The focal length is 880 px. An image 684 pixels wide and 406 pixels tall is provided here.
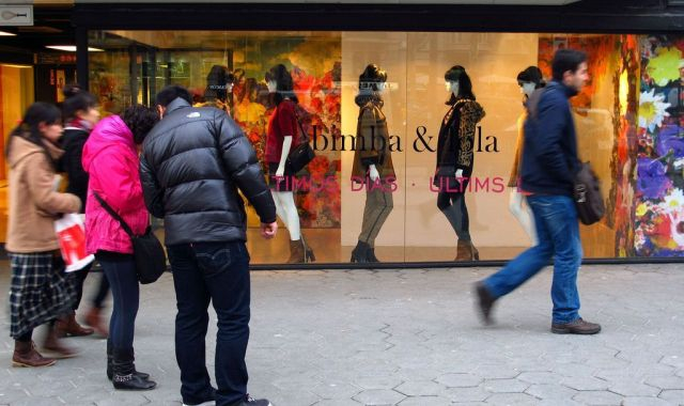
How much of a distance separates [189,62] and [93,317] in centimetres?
320

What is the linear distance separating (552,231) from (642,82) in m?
3.36

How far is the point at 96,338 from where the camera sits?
6.28 m

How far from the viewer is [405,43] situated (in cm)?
860

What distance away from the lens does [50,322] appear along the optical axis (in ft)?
18.8

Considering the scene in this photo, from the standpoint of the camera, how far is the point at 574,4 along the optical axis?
27.6 feet

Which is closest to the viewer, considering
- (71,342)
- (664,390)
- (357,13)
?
(664,390)

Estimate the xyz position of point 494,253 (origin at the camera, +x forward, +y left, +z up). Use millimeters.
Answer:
(8992, -1549, -516)

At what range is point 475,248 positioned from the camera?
8.99 meters

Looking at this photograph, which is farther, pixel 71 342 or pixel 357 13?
pixel 357 13

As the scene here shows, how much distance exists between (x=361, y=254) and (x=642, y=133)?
10.1 ft

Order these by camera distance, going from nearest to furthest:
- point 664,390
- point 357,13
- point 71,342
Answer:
1. point 664,390
2. point 71,342
3. point 357,13

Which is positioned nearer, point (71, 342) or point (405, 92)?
point (71, 342)

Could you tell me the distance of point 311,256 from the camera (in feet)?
29.2

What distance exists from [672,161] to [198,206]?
598 cm

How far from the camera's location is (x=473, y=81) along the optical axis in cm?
877

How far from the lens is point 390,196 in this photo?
352 inches

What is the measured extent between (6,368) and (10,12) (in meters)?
3.76

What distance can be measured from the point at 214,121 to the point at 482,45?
4.73 metres

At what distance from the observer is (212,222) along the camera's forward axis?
4.46m

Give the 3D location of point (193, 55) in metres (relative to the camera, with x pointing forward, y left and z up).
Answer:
(8.53, 1.43, 1.43)

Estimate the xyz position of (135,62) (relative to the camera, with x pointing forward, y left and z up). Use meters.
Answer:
(8.53, 2.00, 1.36)

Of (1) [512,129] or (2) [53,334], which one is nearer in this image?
(2) [53,334]
